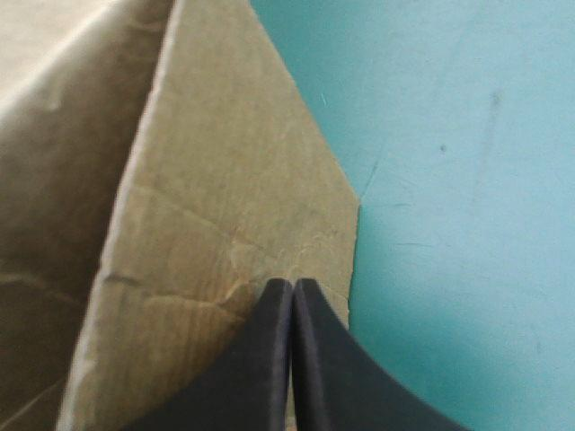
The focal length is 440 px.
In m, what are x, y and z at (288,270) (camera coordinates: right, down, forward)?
(0.001, 0.025, 0.148)

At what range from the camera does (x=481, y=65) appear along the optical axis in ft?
0.799

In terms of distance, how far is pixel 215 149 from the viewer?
0.099 m

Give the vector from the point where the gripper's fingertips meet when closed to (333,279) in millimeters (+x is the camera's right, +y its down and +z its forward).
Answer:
(20, 7, 81)

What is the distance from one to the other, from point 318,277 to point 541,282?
0.113 m

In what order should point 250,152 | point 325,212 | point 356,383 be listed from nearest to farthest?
point 356,383, point 250,152, point 325,212

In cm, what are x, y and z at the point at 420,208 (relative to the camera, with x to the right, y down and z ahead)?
(7.1, 0.8, 23.5)

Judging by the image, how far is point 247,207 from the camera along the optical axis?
11.6 centimetres

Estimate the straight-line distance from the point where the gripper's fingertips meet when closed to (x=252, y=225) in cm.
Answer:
2.6

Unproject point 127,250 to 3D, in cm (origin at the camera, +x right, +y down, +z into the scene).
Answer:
(-2.7, 1.0, 7.7)

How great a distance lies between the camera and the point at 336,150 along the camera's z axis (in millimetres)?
256

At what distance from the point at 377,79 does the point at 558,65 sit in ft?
0.302

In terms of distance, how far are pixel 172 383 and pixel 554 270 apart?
0.632 feet

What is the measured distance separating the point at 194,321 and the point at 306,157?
0.076m

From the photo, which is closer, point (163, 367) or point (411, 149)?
point (163, 367)

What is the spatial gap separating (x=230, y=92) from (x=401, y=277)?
0.528 ft

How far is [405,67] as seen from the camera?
0.256 meters

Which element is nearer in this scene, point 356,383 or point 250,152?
point 356,383

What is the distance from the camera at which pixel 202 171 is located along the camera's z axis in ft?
0.312

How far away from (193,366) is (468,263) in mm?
168

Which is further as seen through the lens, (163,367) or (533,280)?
(533,280)

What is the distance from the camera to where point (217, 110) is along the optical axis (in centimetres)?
9.9

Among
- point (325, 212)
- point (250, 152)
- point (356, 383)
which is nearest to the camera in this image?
point (356, 383)

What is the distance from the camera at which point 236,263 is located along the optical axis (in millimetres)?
113

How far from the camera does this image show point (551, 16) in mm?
240

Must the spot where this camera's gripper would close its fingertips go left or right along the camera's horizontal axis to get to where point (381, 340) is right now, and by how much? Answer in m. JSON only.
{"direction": "right", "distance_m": 0.047}

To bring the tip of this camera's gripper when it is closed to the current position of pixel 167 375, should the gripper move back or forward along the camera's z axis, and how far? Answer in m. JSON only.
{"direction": "back", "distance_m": 0.033}
